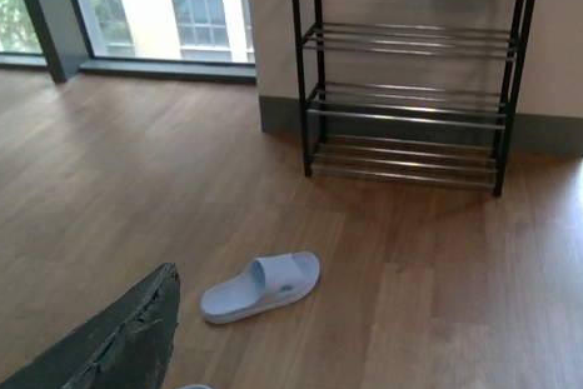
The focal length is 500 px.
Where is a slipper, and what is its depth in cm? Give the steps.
Position in the image: (272, 282)
Endpoints: (201, 303), (319, 266)
Size in the image = sqrt((319 - 201)^2 + (303 - 266)^2) = 124 px
Physical size: about 21.5 cm
Depth = focal length * physical size / size in the image = 500 * 21.5 / 124 = 86.7 cm
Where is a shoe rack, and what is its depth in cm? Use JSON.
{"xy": [404, 156], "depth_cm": 130.6}
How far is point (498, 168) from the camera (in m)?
1.14
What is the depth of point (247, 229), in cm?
106.5
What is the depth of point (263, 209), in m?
1.12
